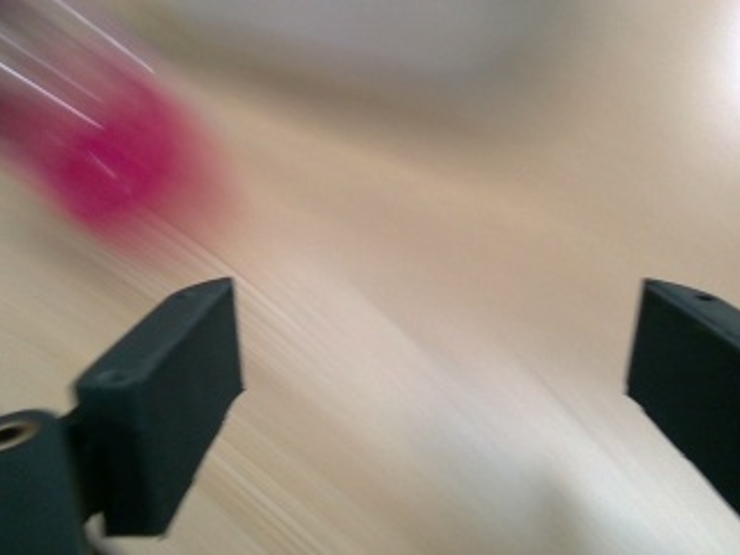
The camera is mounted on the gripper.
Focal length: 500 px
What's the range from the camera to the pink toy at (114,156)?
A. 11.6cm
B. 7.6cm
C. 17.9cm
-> C
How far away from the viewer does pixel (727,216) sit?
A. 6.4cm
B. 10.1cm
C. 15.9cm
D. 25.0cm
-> C
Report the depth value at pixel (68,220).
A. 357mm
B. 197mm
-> B
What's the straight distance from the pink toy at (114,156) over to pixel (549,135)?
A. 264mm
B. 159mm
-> B
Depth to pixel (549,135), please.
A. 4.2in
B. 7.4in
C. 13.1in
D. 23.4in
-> B
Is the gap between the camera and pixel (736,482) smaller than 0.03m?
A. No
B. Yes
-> A
